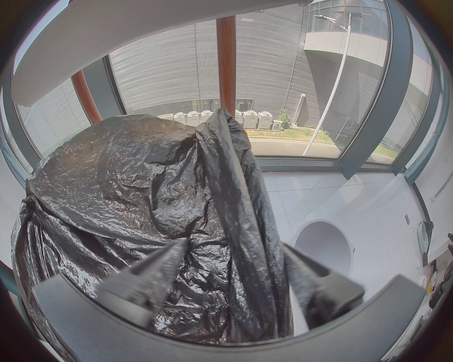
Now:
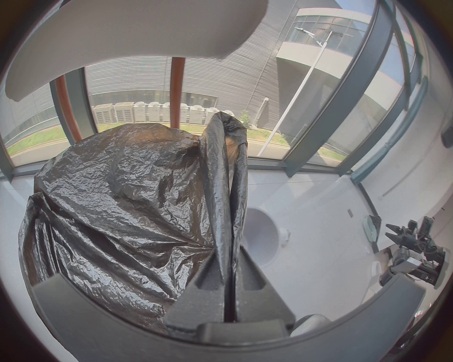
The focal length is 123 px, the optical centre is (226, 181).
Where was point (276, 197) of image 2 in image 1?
[336, 204]
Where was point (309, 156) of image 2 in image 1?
[370, 153]
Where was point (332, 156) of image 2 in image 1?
[384, 153]
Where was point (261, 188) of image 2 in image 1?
[319, 194]
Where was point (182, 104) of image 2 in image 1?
hidden
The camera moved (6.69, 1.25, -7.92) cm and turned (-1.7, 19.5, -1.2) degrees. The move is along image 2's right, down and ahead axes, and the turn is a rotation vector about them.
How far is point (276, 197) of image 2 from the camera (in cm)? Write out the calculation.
In image 1: (336, 204)
Lens distortion: too large to triangulate
Estimated depth ≈ 87.2 cm
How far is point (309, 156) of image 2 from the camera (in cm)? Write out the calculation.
In image 1: (370, 153)
Lens distortion: too large to triangulate
Estimated depth ≈ 86.9 cm
